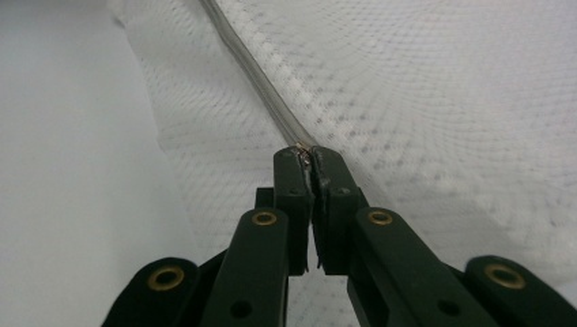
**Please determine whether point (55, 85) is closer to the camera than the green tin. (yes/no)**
I can't answer that: there isn't a green tin in the photo.

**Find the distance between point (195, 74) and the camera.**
18.0 cm

